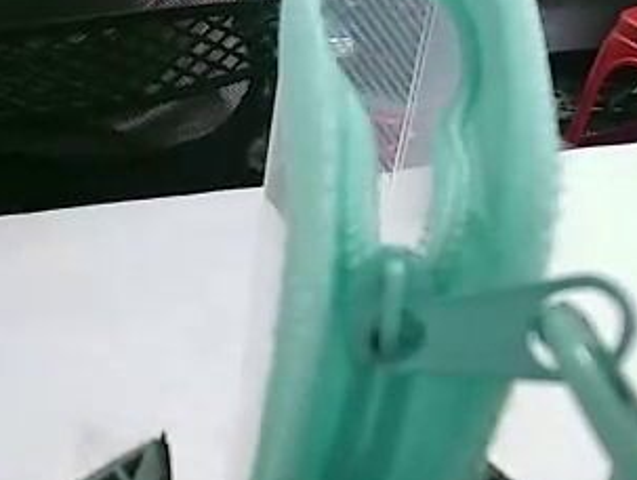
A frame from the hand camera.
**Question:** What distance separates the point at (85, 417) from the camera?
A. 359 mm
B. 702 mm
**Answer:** A

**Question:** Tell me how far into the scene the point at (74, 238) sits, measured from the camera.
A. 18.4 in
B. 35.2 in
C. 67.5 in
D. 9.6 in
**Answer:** A

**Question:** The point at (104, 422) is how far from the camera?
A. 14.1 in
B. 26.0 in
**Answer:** A

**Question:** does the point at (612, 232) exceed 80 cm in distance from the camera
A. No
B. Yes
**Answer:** A

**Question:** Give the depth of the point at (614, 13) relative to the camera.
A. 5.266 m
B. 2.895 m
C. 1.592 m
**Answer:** B

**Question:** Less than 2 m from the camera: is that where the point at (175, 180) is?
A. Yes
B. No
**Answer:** A

